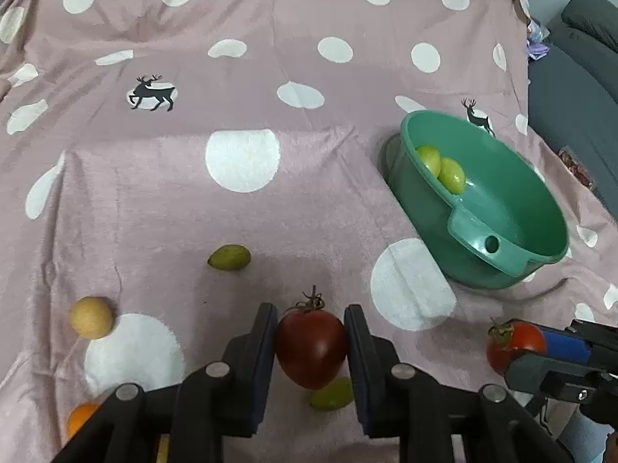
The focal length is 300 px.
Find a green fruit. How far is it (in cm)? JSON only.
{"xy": [229, 257], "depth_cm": 20.1}
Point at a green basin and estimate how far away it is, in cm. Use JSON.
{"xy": [531, 231], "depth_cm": 29.3}
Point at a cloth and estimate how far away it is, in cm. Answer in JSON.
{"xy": [239, 77], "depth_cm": 38.8}
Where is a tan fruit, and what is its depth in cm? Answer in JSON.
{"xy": [90, 316], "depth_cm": 14.2}
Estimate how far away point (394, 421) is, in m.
0.07
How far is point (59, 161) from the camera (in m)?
0.19
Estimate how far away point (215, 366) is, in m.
0.08
